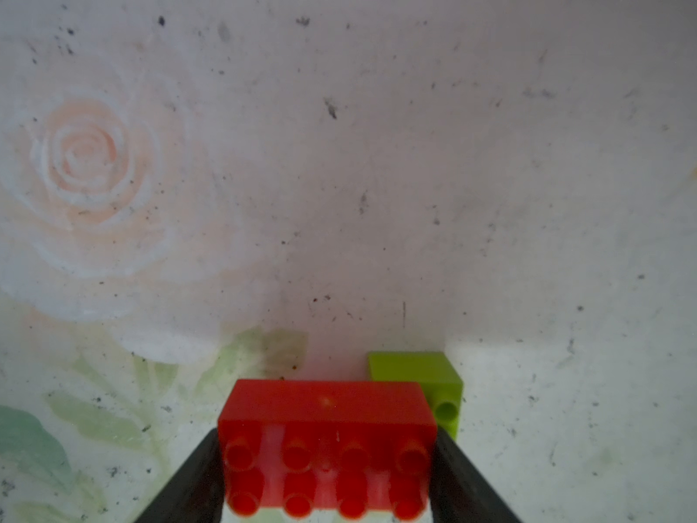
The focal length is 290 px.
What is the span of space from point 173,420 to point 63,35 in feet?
0.46

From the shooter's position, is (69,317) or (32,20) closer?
(32,20)

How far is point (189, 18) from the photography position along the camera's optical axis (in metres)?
0.09

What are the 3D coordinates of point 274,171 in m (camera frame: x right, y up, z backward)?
(-0.026, 0.029, -0.103)

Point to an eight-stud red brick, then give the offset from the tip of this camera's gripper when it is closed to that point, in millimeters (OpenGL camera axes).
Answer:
(326, 408), offset (0, 14, 8)

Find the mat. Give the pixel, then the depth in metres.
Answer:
[370,158], 0.103 metres

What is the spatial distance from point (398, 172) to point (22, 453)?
20.7 centimetres

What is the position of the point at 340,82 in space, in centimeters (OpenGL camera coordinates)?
(-0.3, 5.4, -9.8)

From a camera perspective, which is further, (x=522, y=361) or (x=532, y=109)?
(x=522, y=361)

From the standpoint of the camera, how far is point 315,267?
0.11 meters

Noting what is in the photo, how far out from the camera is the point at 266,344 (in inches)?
4.62

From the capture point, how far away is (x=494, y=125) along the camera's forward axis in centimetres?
10.3

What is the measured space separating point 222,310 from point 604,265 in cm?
14.6

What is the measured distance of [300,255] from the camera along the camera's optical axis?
11.0 cm

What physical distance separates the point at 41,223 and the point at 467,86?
0.521 feet

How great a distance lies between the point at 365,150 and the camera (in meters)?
0.10

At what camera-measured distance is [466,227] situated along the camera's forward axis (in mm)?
110

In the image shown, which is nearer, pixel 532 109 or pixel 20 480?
pixel 532 109

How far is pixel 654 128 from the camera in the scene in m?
0.11
